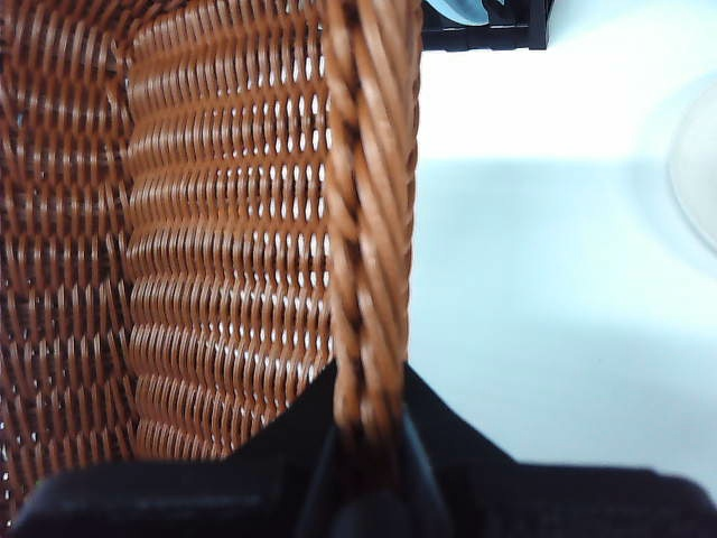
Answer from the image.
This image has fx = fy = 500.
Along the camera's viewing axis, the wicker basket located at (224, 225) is 213mm out.
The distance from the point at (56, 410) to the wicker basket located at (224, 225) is 124mm.
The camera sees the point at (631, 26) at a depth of 440mm.
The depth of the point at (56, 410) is 240mm.
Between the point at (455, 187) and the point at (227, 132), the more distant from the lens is the point at (455, 187).
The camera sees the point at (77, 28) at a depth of 238mm.
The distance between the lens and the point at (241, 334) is 208mm.
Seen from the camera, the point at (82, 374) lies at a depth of 248mm.
